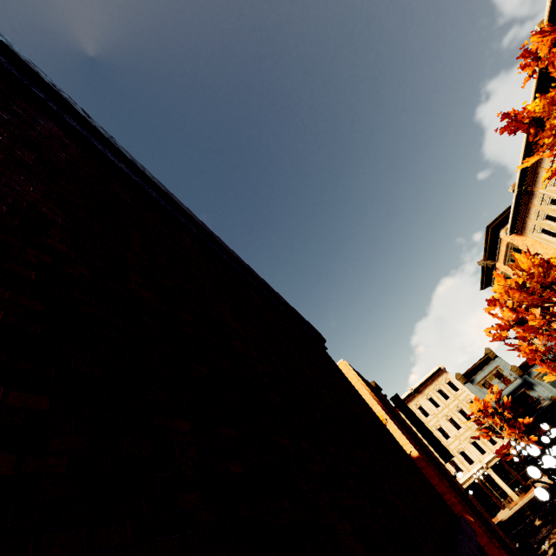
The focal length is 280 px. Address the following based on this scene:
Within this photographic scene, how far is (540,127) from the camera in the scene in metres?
10.2

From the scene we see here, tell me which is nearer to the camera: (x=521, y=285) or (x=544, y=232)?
(x=521, y=285)

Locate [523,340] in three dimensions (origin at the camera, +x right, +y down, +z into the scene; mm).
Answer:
(20070, 5080, 22734)

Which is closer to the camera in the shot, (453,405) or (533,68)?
(533,68)

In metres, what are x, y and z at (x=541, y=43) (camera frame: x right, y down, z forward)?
(7.94, -7.05, 8.37)

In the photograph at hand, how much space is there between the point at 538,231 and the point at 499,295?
812cm

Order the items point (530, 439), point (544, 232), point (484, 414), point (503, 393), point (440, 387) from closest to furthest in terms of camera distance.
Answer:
point (544, 232), point (530, 439), point (484, 414), point (503, 393), point (440, 387)

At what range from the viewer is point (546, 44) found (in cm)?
861

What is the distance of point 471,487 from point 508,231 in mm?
29189

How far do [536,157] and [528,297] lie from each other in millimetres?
8978

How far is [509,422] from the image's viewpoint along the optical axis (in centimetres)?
3120

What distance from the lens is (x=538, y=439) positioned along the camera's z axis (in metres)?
29.7

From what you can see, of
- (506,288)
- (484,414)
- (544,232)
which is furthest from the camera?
(484,414)

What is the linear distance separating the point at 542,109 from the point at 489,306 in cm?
1189

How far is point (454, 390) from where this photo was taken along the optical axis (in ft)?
117

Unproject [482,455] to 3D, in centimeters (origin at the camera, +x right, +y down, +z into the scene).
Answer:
(2314, 2009, 3144)

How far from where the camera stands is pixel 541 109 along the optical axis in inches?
360

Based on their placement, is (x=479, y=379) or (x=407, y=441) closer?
(x=407, y=441)

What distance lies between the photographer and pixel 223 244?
6895mm

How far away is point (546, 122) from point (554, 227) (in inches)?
612

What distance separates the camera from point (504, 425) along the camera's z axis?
97.1 ft

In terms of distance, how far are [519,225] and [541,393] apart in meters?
21.8

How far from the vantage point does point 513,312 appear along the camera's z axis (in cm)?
2406
